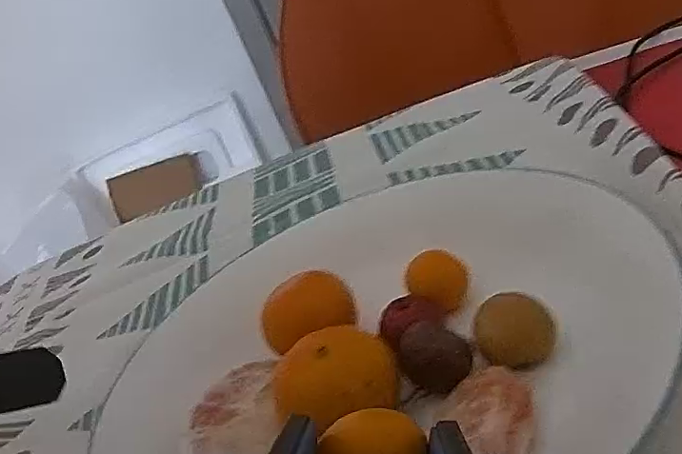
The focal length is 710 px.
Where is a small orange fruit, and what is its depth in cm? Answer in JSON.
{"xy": [306, 303], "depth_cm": 26.5}
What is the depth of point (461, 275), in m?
0.269
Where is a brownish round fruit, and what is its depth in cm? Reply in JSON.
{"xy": [511, 328], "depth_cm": 22.5}
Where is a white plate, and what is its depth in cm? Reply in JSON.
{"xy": [571, 243], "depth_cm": 24.6}
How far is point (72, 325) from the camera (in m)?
0.407
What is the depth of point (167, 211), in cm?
52.3
